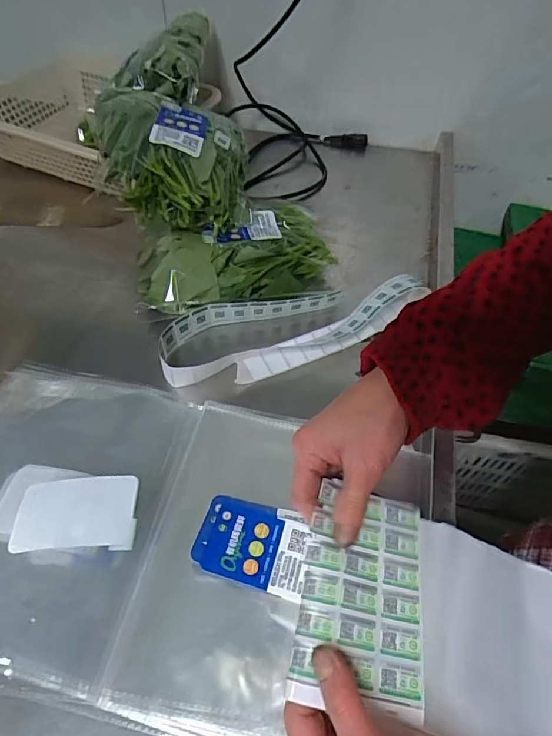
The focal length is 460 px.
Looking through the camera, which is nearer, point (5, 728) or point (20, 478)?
point (5, 728)

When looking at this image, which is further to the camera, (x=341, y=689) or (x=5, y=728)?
(x=5, y=728)

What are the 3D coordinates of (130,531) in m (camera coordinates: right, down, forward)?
(-0.116, 0.130, 0.363)

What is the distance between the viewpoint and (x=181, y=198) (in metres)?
0.51

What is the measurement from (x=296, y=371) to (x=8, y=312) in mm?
385

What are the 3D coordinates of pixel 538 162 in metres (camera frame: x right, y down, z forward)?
(0.452, -0.354, 0.789)

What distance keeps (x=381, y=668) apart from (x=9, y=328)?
56.9cm

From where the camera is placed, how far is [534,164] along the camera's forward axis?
2.602 ft

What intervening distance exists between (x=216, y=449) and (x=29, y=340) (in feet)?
1.10

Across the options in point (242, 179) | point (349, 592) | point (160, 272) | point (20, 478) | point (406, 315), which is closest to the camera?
point (349, 592)

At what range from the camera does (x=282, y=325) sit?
571 mm

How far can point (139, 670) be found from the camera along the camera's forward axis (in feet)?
1.10

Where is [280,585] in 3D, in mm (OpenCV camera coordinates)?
(4, 178, 375)

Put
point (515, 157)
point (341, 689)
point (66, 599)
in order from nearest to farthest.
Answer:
1. point (341, 689)
2. point (66, 599)
3. point (515, 157)

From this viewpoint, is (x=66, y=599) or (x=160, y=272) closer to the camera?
(x=66, y=599)

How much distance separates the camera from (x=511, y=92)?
2.331 feet

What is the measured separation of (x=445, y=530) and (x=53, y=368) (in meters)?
0.42

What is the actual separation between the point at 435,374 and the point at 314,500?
0.12m

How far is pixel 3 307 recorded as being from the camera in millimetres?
592

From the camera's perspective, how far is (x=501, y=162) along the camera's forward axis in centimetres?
79.9

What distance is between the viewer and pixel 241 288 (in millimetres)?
532

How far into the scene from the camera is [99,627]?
360 millimetres

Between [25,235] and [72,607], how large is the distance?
1.660ft
